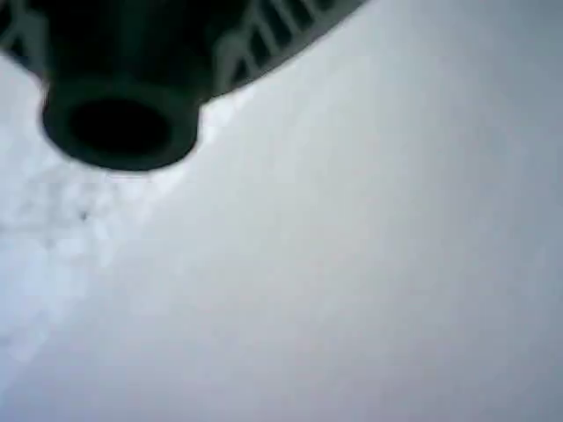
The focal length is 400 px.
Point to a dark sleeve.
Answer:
(120, 133)

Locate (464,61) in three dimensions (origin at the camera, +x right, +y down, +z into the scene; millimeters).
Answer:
(91, -78, 207)

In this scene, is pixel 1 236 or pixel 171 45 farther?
pixel 1 236

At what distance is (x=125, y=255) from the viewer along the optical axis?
0.23 meters

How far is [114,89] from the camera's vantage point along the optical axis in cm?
6.6

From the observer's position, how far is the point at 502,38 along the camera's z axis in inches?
8.03

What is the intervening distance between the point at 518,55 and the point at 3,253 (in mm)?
305

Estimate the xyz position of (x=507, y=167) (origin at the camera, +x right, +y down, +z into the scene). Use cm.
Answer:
(12.3, -2.5, 22.7)

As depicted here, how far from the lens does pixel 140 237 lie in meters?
0.23

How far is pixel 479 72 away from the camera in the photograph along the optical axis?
0.687 feet

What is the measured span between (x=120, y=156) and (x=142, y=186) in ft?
0.49

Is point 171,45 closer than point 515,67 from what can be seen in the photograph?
Yes

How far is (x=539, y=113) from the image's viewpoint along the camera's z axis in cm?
21.8

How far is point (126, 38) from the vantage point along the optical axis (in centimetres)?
6.4

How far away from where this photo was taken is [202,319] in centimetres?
25.0

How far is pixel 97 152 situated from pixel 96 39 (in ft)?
0.07

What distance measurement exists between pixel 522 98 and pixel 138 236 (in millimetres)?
227
